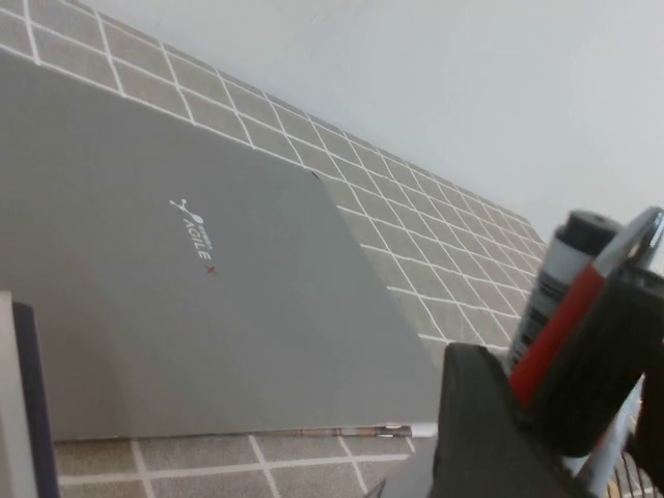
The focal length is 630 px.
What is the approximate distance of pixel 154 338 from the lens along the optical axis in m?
0.227

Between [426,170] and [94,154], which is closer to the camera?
[94,154]

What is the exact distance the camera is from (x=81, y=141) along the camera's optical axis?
0.290 m

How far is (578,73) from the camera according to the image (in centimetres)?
66.5

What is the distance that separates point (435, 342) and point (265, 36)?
26.8cm

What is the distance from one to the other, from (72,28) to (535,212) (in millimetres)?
618

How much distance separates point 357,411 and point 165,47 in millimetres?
299

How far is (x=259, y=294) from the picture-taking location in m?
0.292

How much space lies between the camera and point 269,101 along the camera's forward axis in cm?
50.5

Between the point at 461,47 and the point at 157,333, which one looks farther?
the point at 461,47

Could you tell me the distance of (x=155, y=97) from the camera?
376 millimetres

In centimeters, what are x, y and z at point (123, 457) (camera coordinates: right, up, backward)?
(-6.3, -6.0, -19.0)

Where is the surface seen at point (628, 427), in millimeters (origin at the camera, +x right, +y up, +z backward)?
(55, -32, -119)

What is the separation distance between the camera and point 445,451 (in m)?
0.074

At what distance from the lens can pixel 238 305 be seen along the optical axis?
0.274 metres

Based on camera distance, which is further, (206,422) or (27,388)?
(206,422)

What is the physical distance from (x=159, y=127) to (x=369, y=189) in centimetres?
20.5

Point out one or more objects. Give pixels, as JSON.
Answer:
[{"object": "red-and-black pen", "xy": [560, 316]}]
